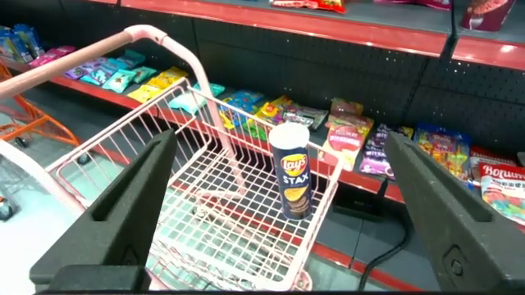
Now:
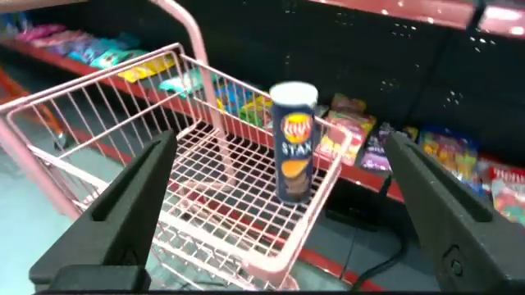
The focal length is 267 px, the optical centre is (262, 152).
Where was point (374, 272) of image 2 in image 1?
[380, 260]
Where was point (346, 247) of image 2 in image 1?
[353, 239]
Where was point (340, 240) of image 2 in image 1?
[347, 233]
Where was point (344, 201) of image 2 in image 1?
[348, 194]
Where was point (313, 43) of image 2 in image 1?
[309, 54]
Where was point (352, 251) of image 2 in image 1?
[359, 241]
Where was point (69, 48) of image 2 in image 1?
[81, 71]
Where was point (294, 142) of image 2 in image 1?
[292, 176]
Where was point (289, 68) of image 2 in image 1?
[288, 77]
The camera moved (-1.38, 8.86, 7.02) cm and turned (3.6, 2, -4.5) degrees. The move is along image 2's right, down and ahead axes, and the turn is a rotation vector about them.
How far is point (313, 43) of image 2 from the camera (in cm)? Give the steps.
Match in image 1: (309, 54)
Lens distortion: small
Corrected for the turn = (309, 54) rotated by (-3.6, -2, 4.5) degrees = (305, 77)
Parallax in y = 77 - 43 = 34 px
Pixels from centre = 77 - 152 = -75 px
Depth = (focal length * move down - pixels from centre * move ahead) / parallax = (267 * 8.86 - (-75) * 7.02) / 34 = (2365.62 - (-526.5)) / 34 = 2892.12 / 34 = 85.1 cm
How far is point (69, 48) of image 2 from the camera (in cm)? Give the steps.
Match in image 1: (81, 71)
Lens distortion: small
Corrected for the turn = (81, 71) rotated by (-3.6, -2, 4.5) degrees = (77, 73)
Parallax in y = 73 - 48 = 25 px
Pixels from centre = 73 - 152 = -79 px
Depth = (focal length * move down - pixels from centre * move ahead) / parallax = (267 * 8.86 - (-79) * 7.02) / 25 = (2365.62 - (-554.58)) / 25 = 2920.2 / 25 = 116.8 cm
